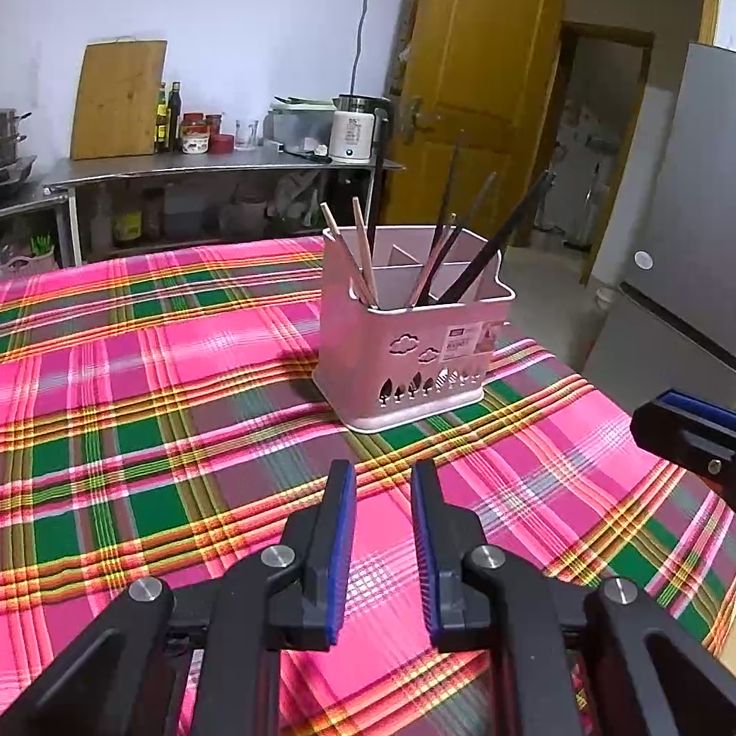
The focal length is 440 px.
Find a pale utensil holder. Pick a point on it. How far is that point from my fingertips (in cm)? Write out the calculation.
Where the fingertips would meet: pixel (386, 473), depth: about 13.1 cm
Pale utensil holder: pixel (394, 365), depth: about 33.1 cm
Forward = object depth - fingertip depth = 33.1 - 13.1 = 20.0 cm
Right of the fingertips: about 0.5 cm
Down from the fingertips: about -3.1 cm
Distance = sqrt(forward^2 + right^2 + down^2) = sqrt(20.0^2 + 0.5^2 + (-3.1)^2) = 20.2 cm
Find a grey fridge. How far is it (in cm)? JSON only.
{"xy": [676, 342], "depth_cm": 99.5}
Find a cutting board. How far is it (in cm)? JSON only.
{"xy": [119, 84], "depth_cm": 107.0}
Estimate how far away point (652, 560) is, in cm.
27.2
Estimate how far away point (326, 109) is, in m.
1.361
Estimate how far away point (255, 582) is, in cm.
7.0
